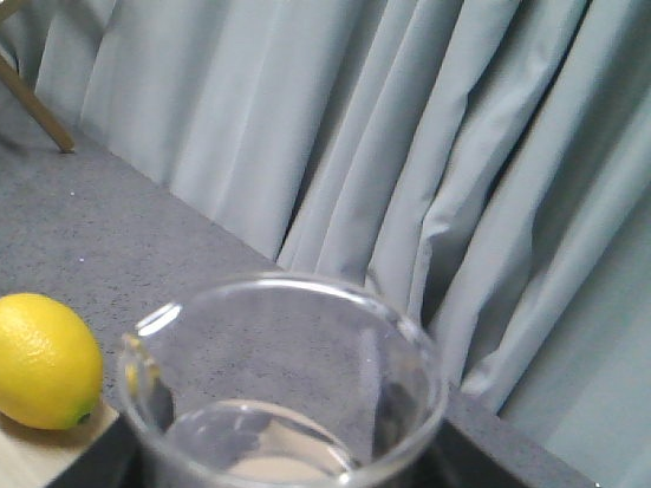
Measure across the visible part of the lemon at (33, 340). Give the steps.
Actual span ≈ 7.3 cm
Endpoints: (33, 293), (33, 427)
Span in pixels = 427 − 293 = 134 px
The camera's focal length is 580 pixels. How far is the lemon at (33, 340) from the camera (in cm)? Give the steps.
Depth = focal length × actual span / span in pixels = 580 × 7.3 / 134 = 31.6 cm
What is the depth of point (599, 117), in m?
0.473
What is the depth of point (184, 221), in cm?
69.9
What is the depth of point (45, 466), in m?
0.312
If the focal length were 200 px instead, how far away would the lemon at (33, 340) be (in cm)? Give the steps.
Depth = focal length × actual span / span in pixels = 200 × 7.3 / 134 = 10.9 cm
